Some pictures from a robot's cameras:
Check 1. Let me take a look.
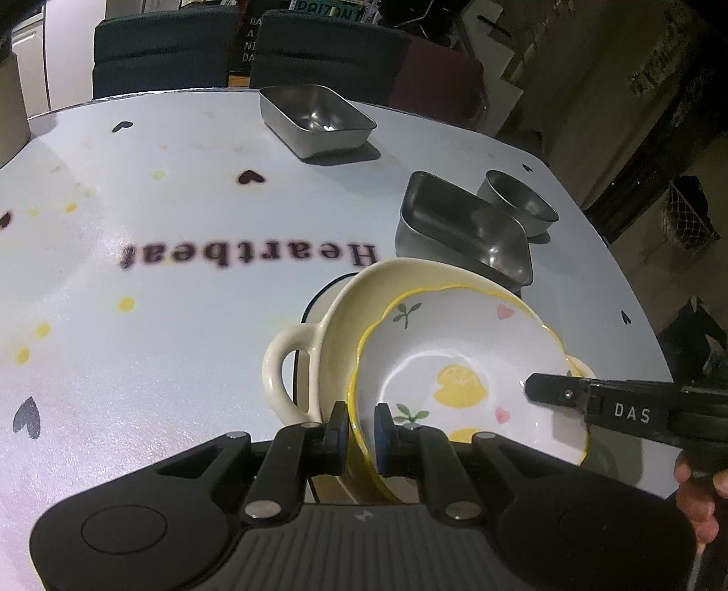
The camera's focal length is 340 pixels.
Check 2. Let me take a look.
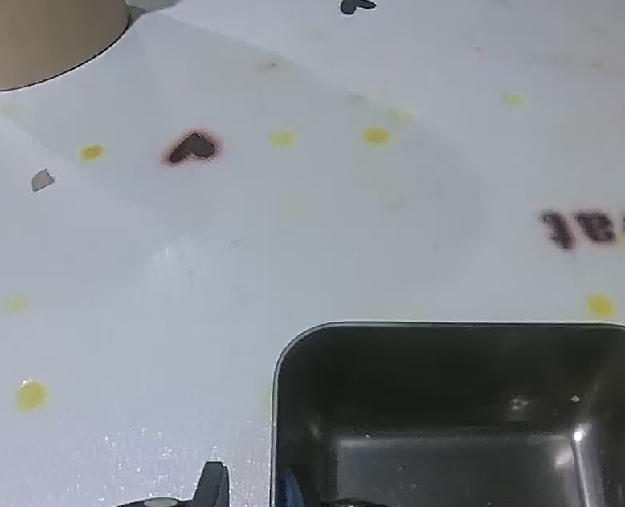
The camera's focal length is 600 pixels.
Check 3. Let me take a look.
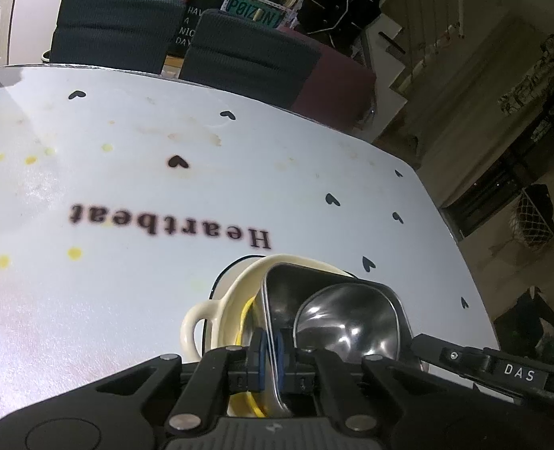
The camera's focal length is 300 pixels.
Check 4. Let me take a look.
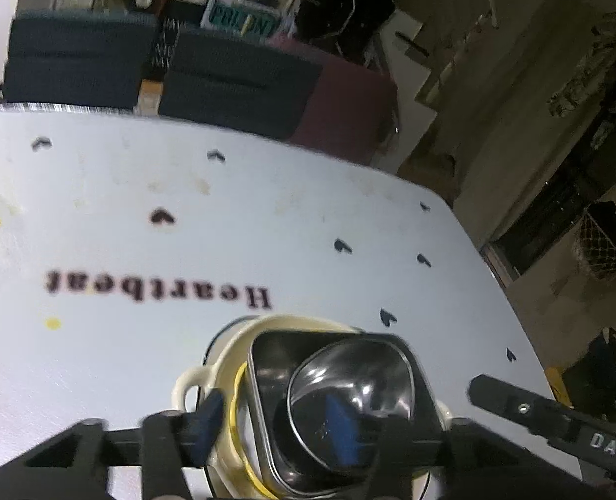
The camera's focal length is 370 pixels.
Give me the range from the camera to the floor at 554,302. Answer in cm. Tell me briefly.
I'd say 196.2cm.
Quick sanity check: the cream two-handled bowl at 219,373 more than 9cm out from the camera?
yes
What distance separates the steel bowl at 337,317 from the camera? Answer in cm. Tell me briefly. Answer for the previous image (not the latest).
I'd estimate 19.5cm.
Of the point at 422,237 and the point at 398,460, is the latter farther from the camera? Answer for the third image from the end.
no
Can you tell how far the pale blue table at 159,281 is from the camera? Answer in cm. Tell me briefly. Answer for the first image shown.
It's roughly 22.1cm from the lens.
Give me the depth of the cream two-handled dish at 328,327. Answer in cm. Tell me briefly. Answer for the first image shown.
Maybe 16.7cm.
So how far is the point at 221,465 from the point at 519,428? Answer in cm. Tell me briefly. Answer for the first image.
roughly 18.5cm
